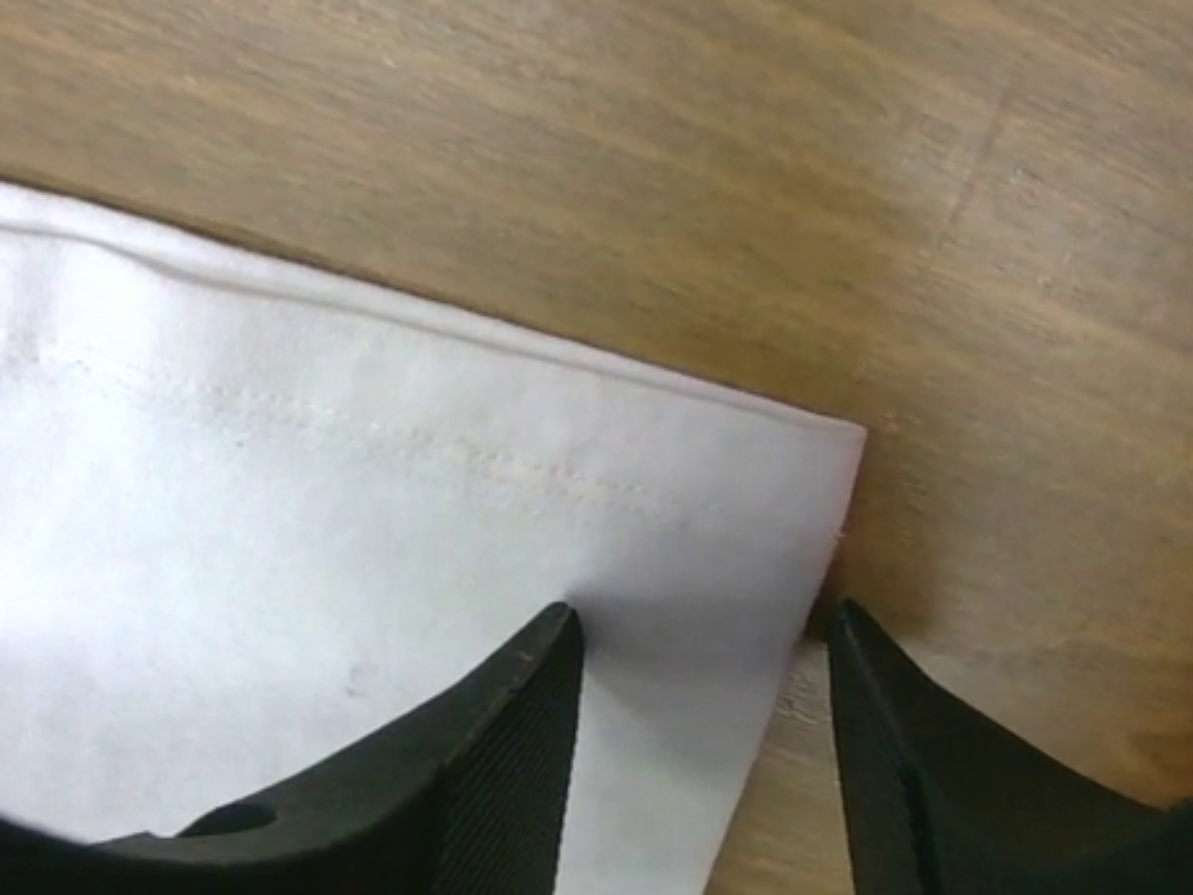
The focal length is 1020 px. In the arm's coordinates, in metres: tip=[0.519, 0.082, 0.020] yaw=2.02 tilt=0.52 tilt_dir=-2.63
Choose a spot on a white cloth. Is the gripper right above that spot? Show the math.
White cloth: pixel (234, 499)
Where the gripper would land: (700, 615)
Offset right in the image ≈ -0.067 m
Offset up in the image ≈ 0.018 m
Image right, in the arm's axes = (cos(yaw), sin(yaw)) = (cos(2.02), sin(2.02)) = (-0.434, 0.901)
Image up, in the arm's axes = (-sin(yaw), cos(yaw)) = (-0.901, -0.434)
Move = offset right × image right + offset up × image up = -0.067 × (-0.434, 0.901) + 0.018 × (-0.901, -0.434) = (0.013, -0.068) m
New position = tip + move = (0.519, 0.082) + (0.013, -0.068) = (0.532, 0.014) m
Length of the move = √(0.013² + (-0.068)²) = 0.069 m
Lined up (within 0.02 m)? 0.069 ≥ 0.02, so no
